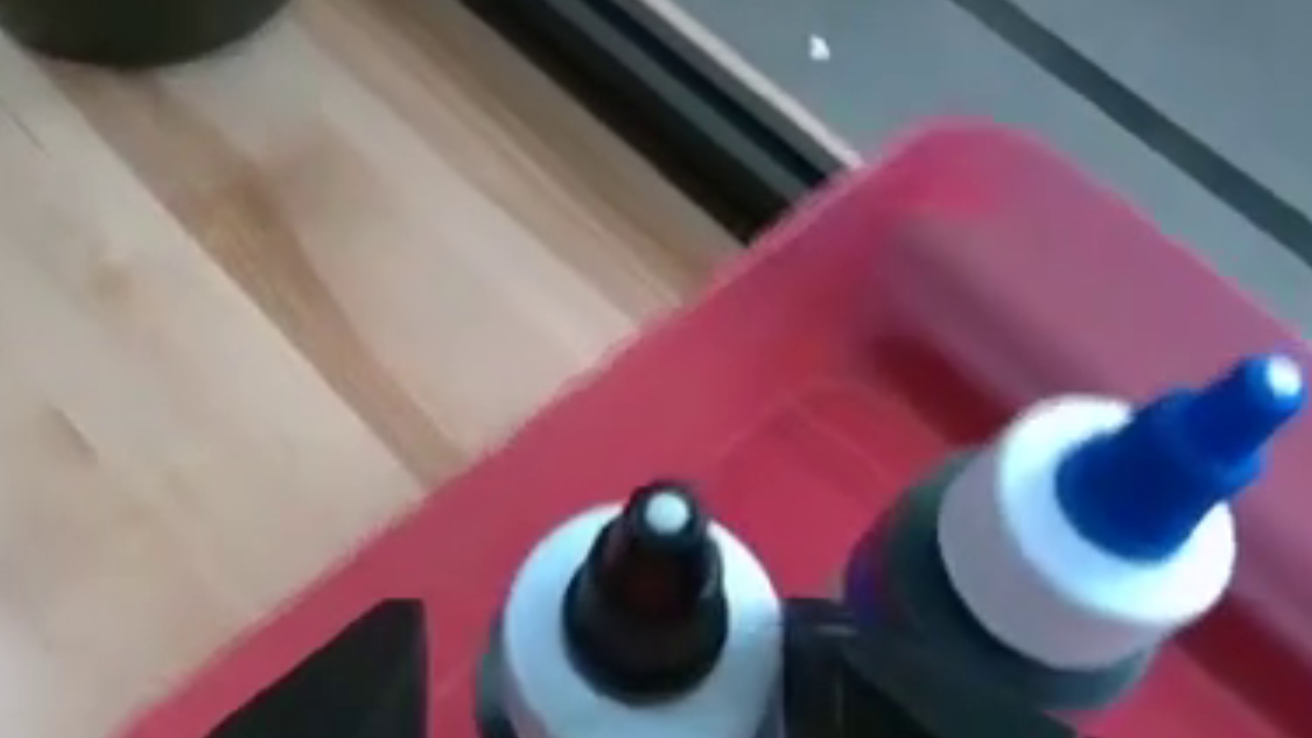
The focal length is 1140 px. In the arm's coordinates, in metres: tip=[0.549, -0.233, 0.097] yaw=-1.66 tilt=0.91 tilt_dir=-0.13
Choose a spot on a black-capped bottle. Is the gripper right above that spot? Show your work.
Black-capped bottle: pixel (642, 634)
Where the gripper would land: (620, 641)
Error right in the image ≈ 0.001 m
Error up in the image ≈ -0.003 m
Image right, in the arm's axes = (cos(yaw), sin(yaw)) = (cos(-1.66), sin(-1.66)) = (-0.089, -0.996)
Image up, in the arm's axes = (-sin(yaw), cos(yaw)) = (0.996, -0.089)
Move = error right × image right + error up × image up = 0.001 × (-0.089, -0.996) + (-0.003) × (0.996, -0.089) = (-0.003, -0.001) m
New position = tip + move = (0.549, -0.233) + (-0.003, -0.001) = (0.546, -0.234) m
Length of the move = √((-0.003)² + (-0.001)²) = 0.003 m
Lined up (within 0.02 m)? 0.003 < 0.02, so yes
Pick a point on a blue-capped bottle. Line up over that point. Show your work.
Blue-capped bottle: pixel (1103, 512)
Where the gripper would land: (620, 641)
Error right in the image ≈ 0.049 m
Error up in the image ≈ 0.012 m
Image right, in the arm's axes = (cos(yaw), sin(yaw)) = (cos(-1.66), sin(-1.66)) = (-0.089, -0.996)
Image up, in the arm's axes = (-sin(yaw), cos(yaw)) = (0.996, -0.089)
Move = error right × image right + error up × image up = 0.049 × (-0.089, -0.996) + 0.012 × (0.996, -0.089) = (0.008, -0.050) m
New position = tip + move = (0.549, -0.233) + (0.008, -0.050) = (0.557, -0.283) m
Length of the move = √(0.008² + (-0.050)²) = 0.051 m
Lined up already (within 0.02 m)? 0.051 ≥ 0.02, so no
